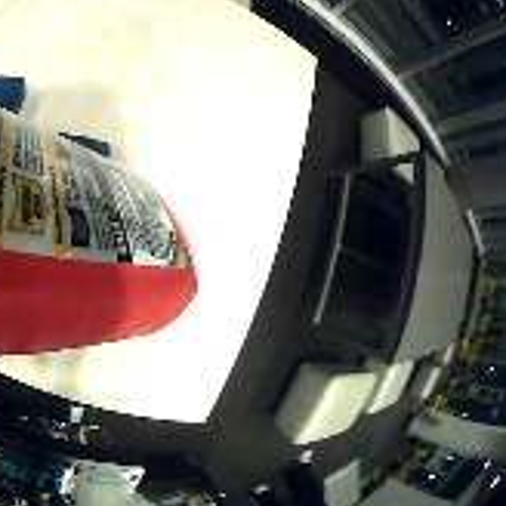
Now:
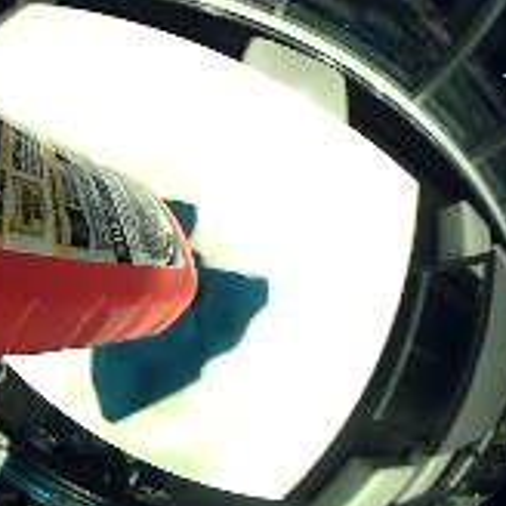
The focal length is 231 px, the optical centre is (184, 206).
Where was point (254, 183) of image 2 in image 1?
[101, 50]
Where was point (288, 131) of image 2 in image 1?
[150, 2]
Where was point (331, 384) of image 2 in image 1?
[221, 268]
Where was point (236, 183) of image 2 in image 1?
[79, 52]
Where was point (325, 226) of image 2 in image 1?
[190, 87]
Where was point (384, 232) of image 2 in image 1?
[272, 98]
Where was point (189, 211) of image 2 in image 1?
[17, 82]
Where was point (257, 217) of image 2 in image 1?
[102, 82]
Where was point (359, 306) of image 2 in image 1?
[243, 175]
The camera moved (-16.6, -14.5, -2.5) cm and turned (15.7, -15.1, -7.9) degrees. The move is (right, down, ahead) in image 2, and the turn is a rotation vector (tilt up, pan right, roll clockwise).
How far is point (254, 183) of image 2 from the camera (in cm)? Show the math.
Same point in image 1: (101, 50)
Lens distortion: too large to triangulate
Estimated depth: about 49.7 cm
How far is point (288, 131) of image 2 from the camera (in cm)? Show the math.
Same point in image 1: (150, 2)
Lens distortion: too large to triangulate
Estimated depth: about 55.9 cm
